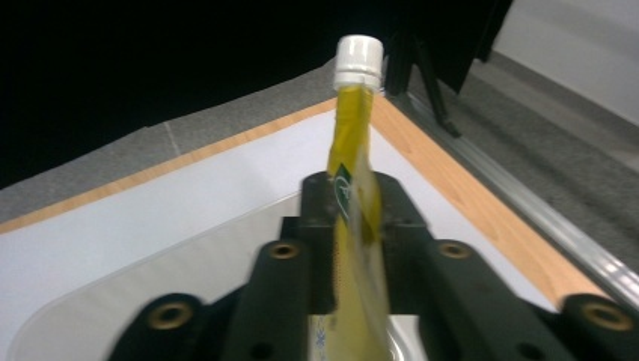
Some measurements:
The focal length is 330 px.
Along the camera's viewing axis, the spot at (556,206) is 112.6 centimetres out.
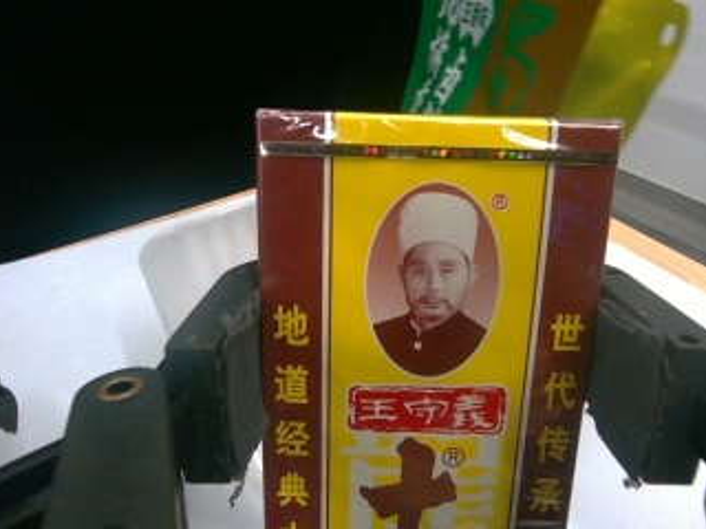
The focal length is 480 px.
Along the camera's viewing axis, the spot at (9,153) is 97.0 centimetres out.
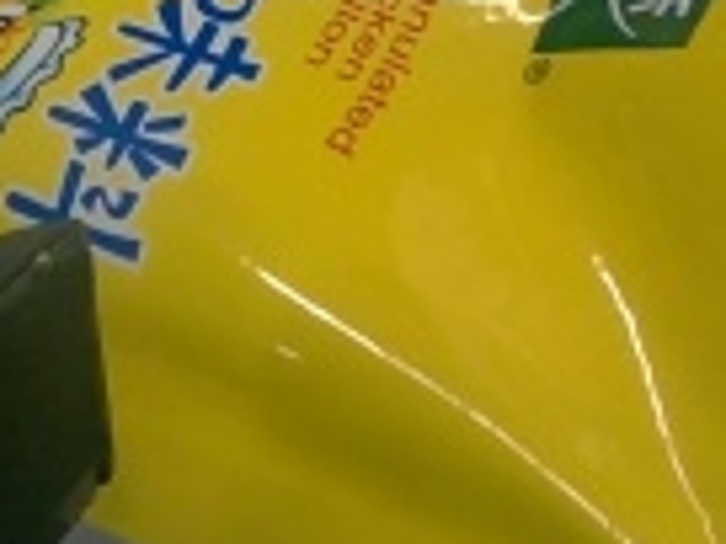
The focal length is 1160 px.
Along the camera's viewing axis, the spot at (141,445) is 12.6 centimetres out.
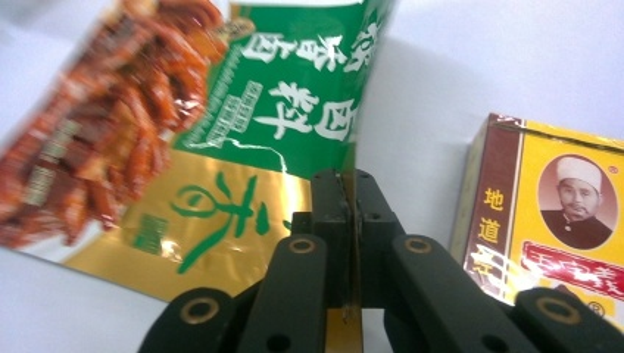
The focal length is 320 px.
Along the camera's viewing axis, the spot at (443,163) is 13.8 centimetres out.
